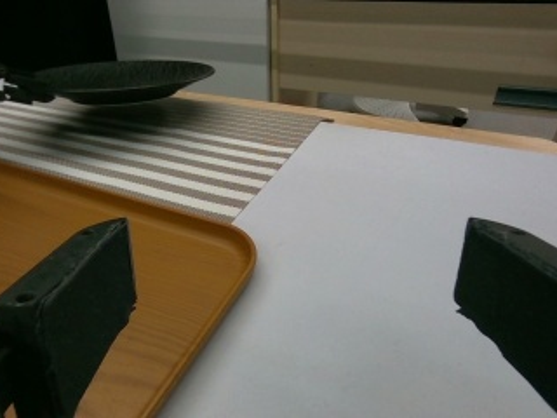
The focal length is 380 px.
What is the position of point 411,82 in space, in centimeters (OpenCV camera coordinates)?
(46.9, -44.6, 135.7)

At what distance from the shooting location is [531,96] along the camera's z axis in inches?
48.67

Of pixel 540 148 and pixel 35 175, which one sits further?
pixel 540 148

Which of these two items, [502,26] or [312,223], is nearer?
[312,223]

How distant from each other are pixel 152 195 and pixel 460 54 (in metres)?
1.274

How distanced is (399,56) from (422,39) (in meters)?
0.087

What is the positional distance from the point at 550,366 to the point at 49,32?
5.001 ft

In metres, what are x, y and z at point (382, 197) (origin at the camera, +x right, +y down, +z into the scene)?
(0.081, -0.009, 0.302)

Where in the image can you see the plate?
(122, 79)

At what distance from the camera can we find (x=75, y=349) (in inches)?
2.62

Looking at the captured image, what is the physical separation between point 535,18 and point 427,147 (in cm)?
107.6

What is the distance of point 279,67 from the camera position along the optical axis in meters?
1.499

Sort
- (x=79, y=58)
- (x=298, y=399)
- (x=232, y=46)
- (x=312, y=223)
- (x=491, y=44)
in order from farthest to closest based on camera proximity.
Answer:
1. (x=232, y=46)
2. (x=79, y=58)
3. (x=491, y=44)
4. (x=312, y=223)
5. (x=298, y=399)

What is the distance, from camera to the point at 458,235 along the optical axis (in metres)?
0.263

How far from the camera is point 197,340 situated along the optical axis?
0.174 m

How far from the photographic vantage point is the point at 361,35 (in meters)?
1.331

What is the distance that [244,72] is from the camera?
1524 mm

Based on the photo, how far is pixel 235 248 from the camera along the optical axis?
0.796 ft
